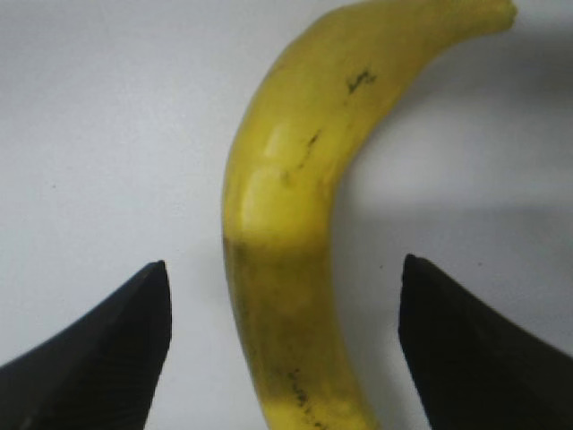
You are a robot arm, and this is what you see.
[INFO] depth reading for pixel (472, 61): 15.3 centimeters
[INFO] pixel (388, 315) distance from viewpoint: 17.1 centimeters
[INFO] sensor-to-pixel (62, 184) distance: 16.4 centimeters
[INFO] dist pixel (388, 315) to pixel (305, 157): 8.3 centimeters
